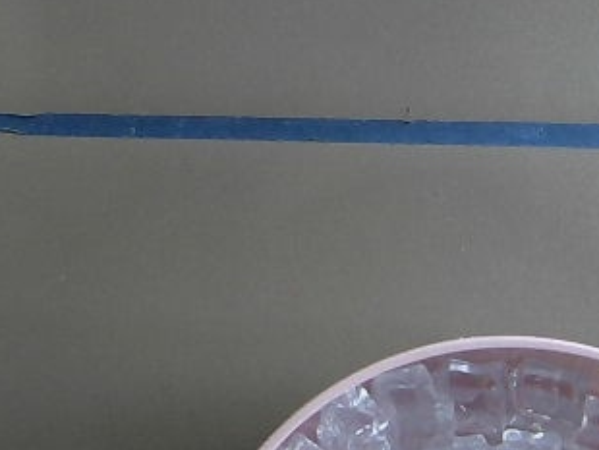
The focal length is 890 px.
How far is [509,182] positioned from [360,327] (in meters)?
0.087

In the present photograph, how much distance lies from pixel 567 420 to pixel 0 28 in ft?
0.907

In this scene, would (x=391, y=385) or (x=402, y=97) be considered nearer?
(x=391, y=385)

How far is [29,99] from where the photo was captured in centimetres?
37.9

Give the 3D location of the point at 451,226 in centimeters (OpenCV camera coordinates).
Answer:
(6.3, 0.0, 38.1)

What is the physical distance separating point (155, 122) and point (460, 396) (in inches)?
6.51

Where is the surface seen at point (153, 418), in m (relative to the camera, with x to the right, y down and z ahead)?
(-0.062, 0.081, 0.383)

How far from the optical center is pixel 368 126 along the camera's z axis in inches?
14.95

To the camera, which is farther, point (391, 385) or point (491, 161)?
point (491, 161)

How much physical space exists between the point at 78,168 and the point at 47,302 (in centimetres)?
5.9

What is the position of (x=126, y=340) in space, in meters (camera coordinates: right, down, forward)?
(-0.074, 0.049, 0.382)

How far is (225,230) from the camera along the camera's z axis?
38.1 cm

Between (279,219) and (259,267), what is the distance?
0.072 ft

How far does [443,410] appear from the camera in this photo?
1.082ft

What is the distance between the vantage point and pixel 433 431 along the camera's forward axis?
12.97 inches

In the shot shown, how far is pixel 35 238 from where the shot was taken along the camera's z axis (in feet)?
1.249

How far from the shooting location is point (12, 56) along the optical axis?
378 mm

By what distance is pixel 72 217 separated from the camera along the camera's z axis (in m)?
0.380

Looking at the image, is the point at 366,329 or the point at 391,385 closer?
the point at 391,385

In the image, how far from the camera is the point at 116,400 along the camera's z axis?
1.257ft

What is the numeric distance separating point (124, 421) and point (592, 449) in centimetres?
18.4
